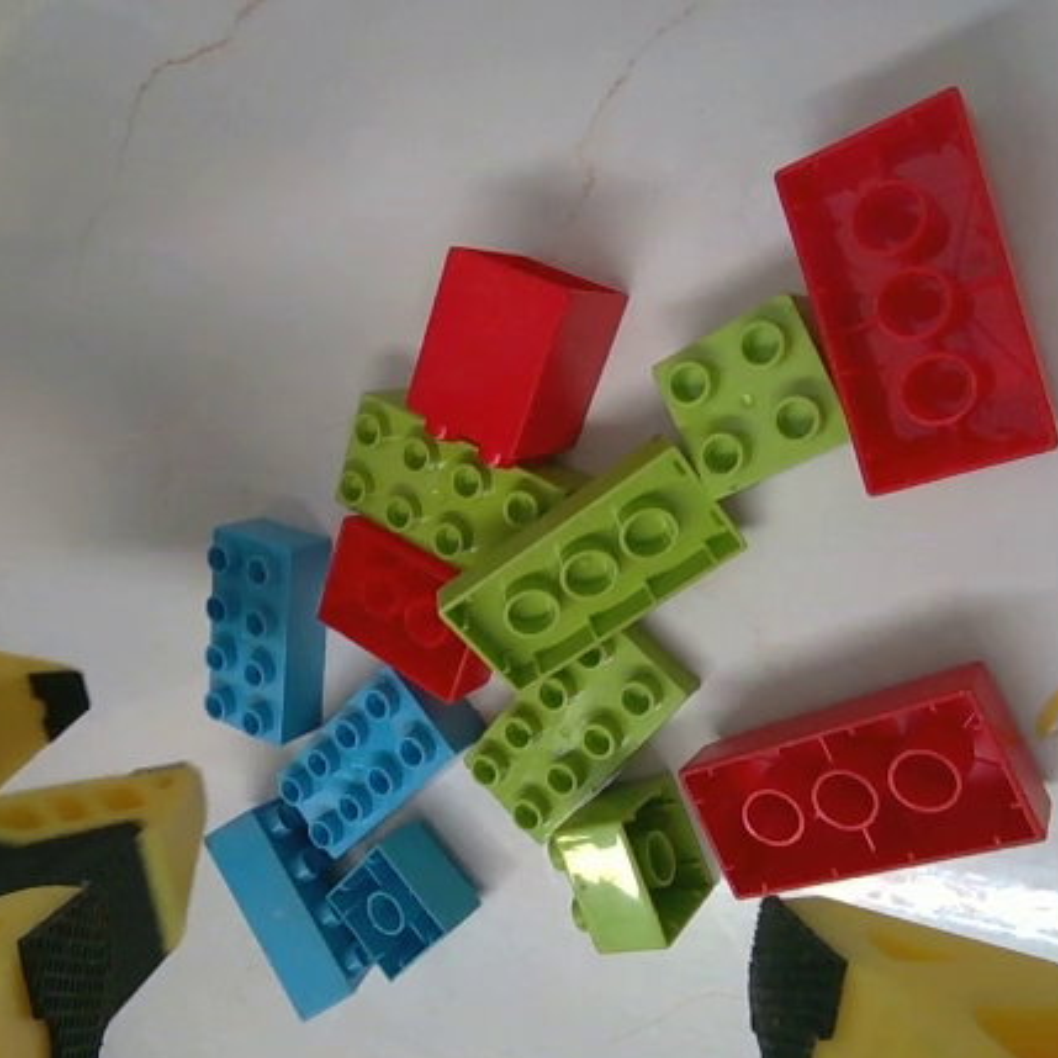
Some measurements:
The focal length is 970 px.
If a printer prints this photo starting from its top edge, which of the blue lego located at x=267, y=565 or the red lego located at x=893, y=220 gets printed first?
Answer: the red lego
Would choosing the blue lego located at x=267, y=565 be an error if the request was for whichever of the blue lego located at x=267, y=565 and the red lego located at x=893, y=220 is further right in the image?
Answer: yes
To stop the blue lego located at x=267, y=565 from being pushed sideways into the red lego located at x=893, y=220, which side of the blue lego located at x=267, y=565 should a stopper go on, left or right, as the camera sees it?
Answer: right
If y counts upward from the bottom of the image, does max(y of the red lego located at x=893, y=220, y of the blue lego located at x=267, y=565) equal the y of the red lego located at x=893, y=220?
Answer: yes
